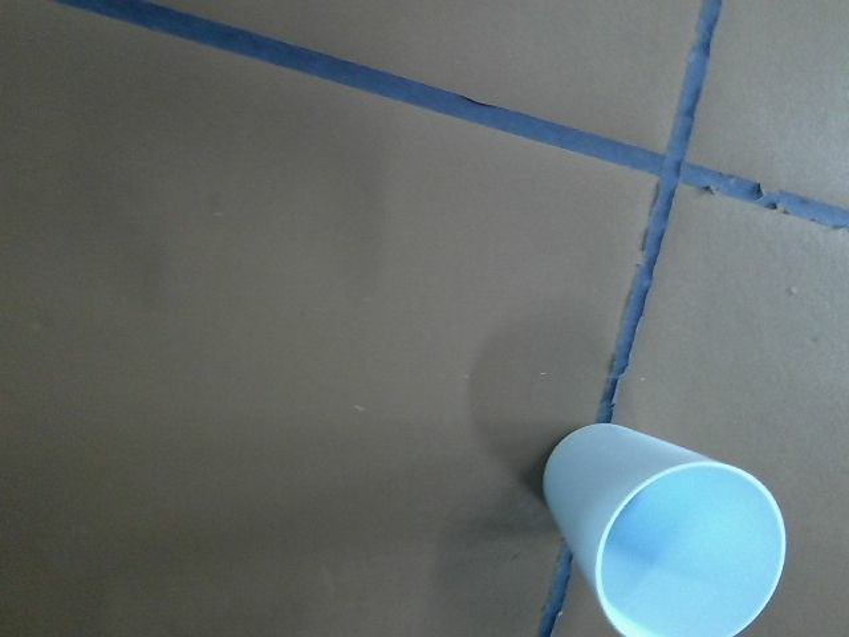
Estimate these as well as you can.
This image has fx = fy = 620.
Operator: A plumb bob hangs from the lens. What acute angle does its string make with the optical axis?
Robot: about 11°
